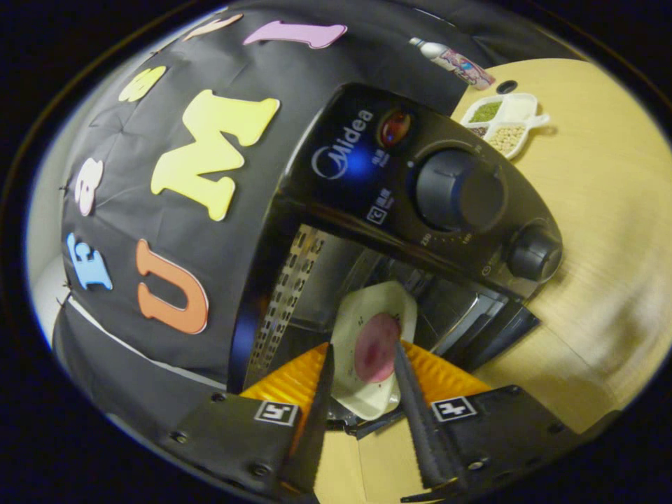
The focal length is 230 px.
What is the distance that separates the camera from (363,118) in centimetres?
6.7

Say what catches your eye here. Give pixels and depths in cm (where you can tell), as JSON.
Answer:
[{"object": "oven", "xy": [399, 209], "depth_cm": 8.3}, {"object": "pink food", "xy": [374, 346]}]

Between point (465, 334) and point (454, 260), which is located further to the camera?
point (465, 334)

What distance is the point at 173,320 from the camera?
0.638 meters

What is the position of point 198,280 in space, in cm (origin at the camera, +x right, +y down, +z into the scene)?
(-42.4, 9.4, 58.6)

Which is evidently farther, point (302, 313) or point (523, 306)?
point (302, 313)

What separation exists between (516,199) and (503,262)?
0.136 feet

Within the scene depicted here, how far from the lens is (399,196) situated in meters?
0.081

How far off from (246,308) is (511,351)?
0.193 metres

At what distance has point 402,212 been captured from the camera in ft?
0.274

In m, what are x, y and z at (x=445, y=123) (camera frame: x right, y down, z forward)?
(0.043, -0.061, 0.070)

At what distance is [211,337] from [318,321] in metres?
0.563

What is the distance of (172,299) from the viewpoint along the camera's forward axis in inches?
23.83

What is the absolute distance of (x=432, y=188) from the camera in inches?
2.95

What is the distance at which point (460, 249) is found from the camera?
93 millimetres

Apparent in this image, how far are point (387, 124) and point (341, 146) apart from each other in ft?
0.066

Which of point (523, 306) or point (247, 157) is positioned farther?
point (247, 157)

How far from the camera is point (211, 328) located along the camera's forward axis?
0.666 metres
